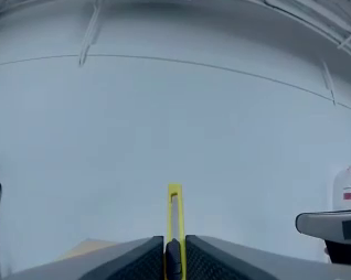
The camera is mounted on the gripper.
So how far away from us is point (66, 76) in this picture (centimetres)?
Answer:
It's about 113.2 cm away.
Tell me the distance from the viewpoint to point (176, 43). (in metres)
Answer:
The depth is 1.356 m.
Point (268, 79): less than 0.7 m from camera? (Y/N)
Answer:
N.
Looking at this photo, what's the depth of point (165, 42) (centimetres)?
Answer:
Point (165, 42) sits about 134.7 cm away.
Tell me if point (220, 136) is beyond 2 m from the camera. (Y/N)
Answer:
N.
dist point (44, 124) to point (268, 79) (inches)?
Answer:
roughly 72.7 in
